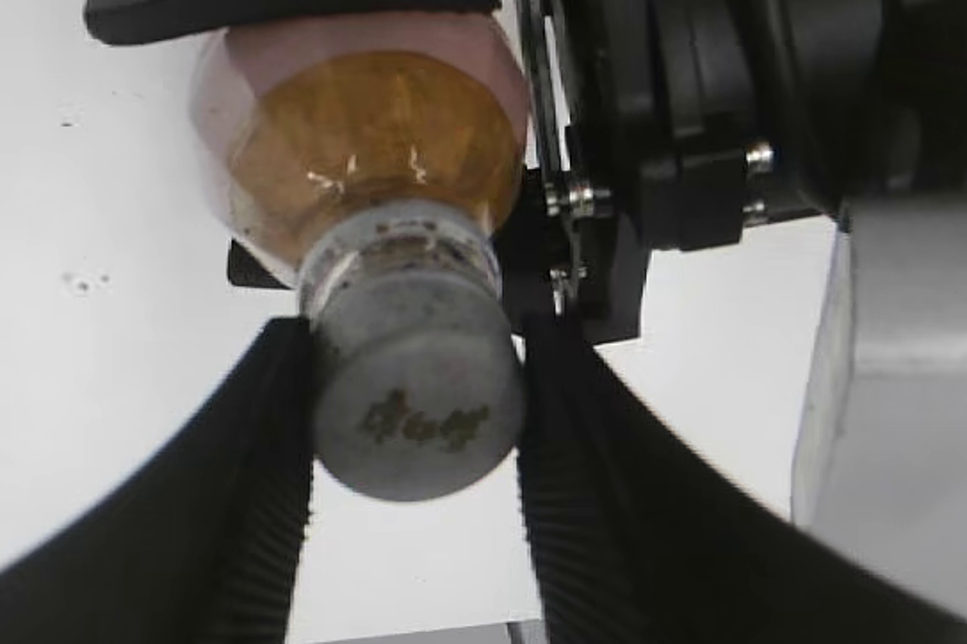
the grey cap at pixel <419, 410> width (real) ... 2.4 centimetres.
